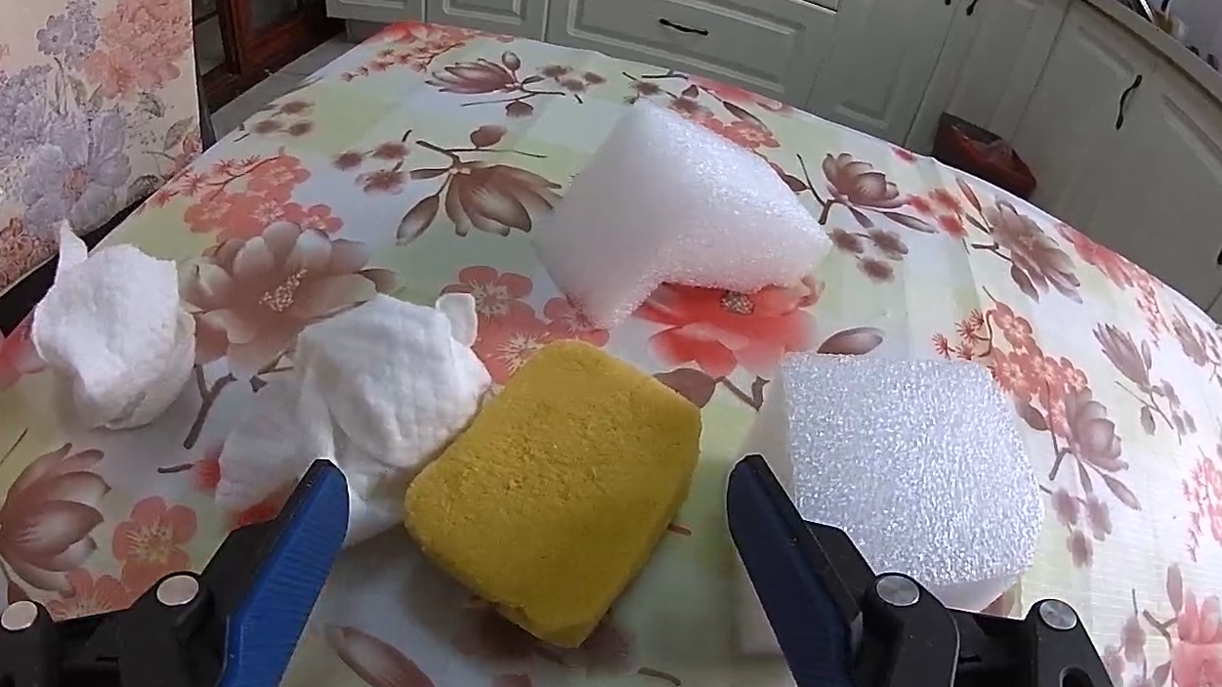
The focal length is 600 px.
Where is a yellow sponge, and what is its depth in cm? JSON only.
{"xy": [564, 473], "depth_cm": 13.0}
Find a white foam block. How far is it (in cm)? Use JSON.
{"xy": [915, 463], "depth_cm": 10.8}
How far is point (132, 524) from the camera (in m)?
0.138
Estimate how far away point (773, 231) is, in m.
0.187
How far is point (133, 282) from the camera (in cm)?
13.6
